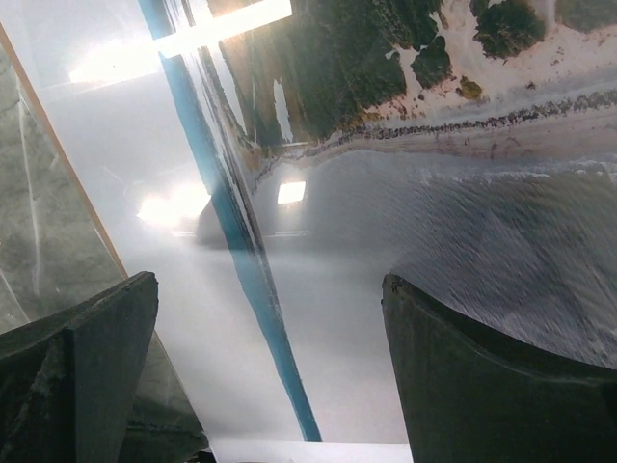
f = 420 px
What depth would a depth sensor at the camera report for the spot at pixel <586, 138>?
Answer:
4.8 inches or so.
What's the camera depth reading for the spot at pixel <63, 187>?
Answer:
Estimated at 6.7 inches.
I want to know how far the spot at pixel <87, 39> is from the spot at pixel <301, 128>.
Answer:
They're about 3.2 inches apart.
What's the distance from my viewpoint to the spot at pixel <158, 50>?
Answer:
Around 5.4 inches.
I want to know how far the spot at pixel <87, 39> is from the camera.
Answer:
I'd say 5.5 inches.
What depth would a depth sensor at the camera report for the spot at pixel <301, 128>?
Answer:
Looks like 5.4 inches.
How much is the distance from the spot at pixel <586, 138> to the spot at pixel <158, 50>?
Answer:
5.3 inches
